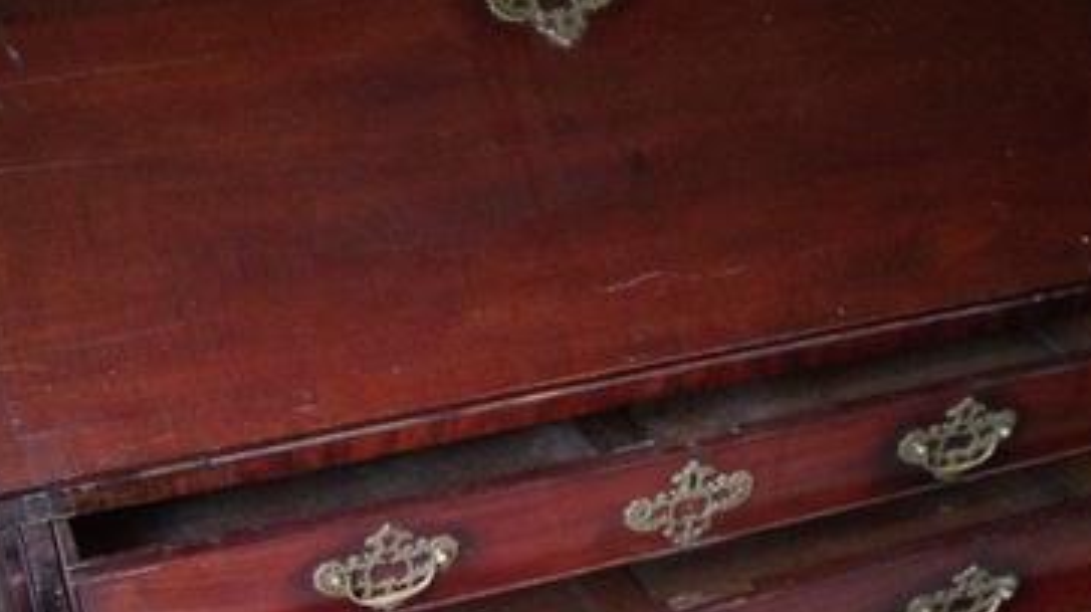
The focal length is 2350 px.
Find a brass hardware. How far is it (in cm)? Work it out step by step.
Pixel: (387, 568)
Endpoints: (317, 589), (459, 547)
Apparent size = √((459 - 317)² + (589 - 547)²) = 148 px
True size ≈ 10.3 cm
Depth = focal length · true size / apparent size = 2350 · 10.3 / 148 = 163.5 cm
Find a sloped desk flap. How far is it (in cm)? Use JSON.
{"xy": [456, 146], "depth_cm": 167.5}
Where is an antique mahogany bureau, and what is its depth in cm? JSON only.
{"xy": [528, 396], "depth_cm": 165.3}
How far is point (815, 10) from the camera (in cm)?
177.5
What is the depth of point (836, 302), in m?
1.73
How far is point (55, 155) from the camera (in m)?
1.60
